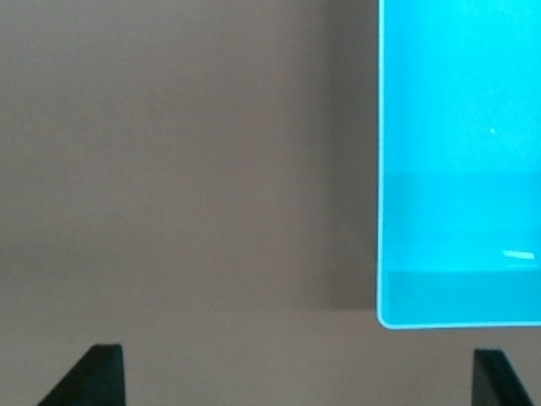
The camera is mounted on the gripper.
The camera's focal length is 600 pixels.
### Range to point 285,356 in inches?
26 inches

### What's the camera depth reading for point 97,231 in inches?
25 inches

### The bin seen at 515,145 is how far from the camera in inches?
22 inches

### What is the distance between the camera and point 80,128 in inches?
24 inches

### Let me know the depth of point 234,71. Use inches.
23 inches

